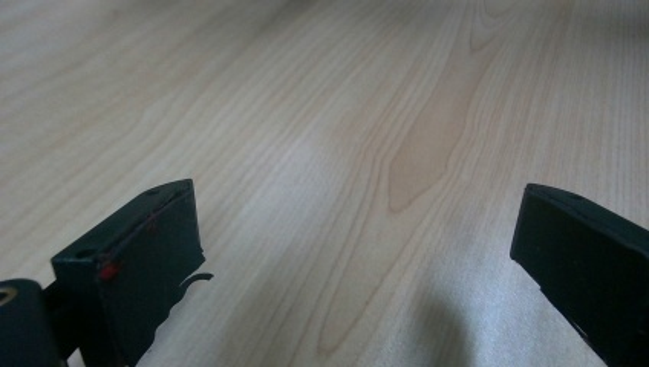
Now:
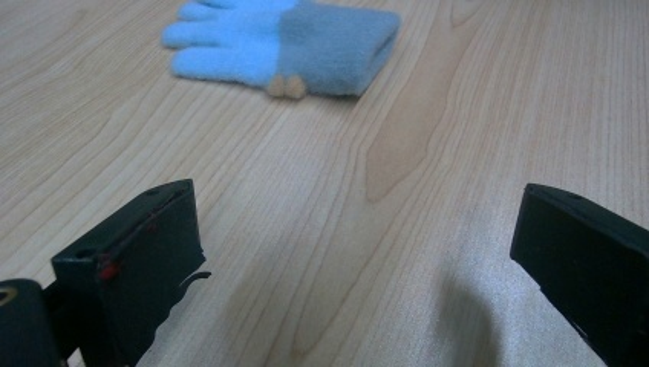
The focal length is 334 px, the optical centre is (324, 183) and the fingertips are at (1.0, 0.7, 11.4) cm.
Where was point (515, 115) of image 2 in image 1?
[530, 138]
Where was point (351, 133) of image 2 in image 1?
[375, 146]
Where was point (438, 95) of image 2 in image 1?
[457, 115]
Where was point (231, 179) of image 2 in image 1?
[260, 182]
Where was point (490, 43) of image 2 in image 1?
[507, 69]
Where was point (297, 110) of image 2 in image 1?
[324, 121]
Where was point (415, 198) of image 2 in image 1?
[435, 210]
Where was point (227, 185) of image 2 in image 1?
[256, 187]
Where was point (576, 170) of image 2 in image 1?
[587, 194]
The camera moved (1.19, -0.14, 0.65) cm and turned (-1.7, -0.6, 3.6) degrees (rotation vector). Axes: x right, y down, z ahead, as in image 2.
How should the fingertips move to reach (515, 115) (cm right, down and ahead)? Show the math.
Match in image 1: (530, 138)
Lens distortion: small
With the camera's turn undone = (530, 138) rotated by (1.7, 0.6, -3.6) degrees = (532, 114)
Shift in x = 532 − 515 = 17 px
Pixels from centre = 532 − 324 = 208 px
Depth = (focal length × move right − pixels from centre × move ahead) / shift = (334 × 1.19 − 208 × 0.65) / 17 = (397.46 − 135.2) / 17 = 262.26 / 17 = 15.4 cm
Right of the camera = (x − centre x) × depth / focal length = (515 − 324) × 15.4 / 334 = 8.8 cm
Down from the camera = (y − centre y) × depth / focal length = (115 − 183) × 15.4 / 334 = -3.1 cm
Offset = (right, down, depth) − fingertips = (8.8, -3.1, 15.4) − (1.0, 0.7, 11.4) = (7.8, -3.8, 4.0) cm
Would closing now pinch that exact spot? no
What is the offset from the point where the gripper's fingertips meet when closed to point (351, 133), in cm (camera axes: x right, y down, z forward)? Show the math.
Match in image 1: (375, 146)
Lens distortion: small
With the camera's turn undone = (375, 146) rotated by (1.7, 0.6, -3.6) degrees = (376, 133)
Shift in x = 376 − 351 = 25 px
Pixels from centre = 376 − 324 = 52 px
Depth = (focal length × move right − pixels from centre × move ahead) / shift = (334 × 1.19 − 52 × 0.65) / 25 = (397.46 − 33.8) / 25 = 363.66 / 25 = 14.5 cm
Right of the camera = (x − centre x) × depth / focal length = (351 − 324) × 14.5 / 334 = 1.2 cm
Down from the camera = (y − centre y) × depth / focal length = (133 − 183) × 14.5 / 334 = -2.2 cm
Offset = (right, down, depth) − fingertips = (1.2, -2.2, 14.5) − (1.0, 0.7, 11.4) = (0.2, -2.9, 3.1) cm
Would closing now pinch that exact spot? no
